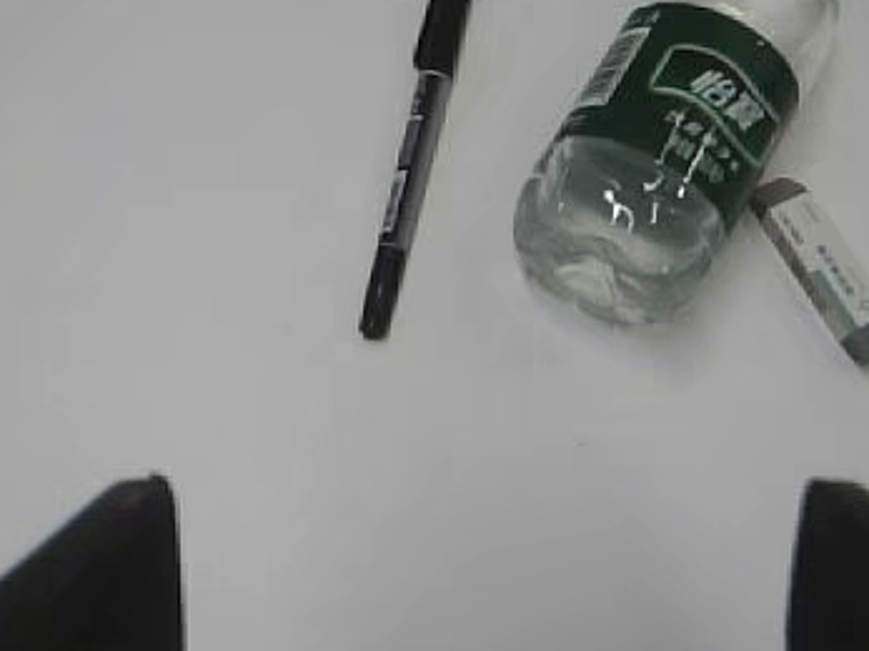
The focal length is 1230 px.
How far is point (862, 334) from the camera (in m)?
0.361
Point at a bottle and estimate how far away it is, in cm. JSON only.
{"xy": [634, 196], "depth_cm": 33.4}
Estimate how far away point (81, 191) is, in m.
0.389
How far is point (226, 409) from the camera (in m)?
0.357
